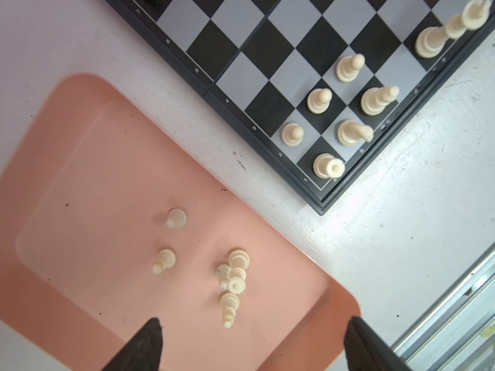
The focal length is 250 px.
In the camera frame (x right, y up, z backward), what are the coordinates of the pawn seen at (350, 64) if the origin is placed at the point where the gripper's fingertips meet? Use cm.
(6.6, 13.2, -6.7)
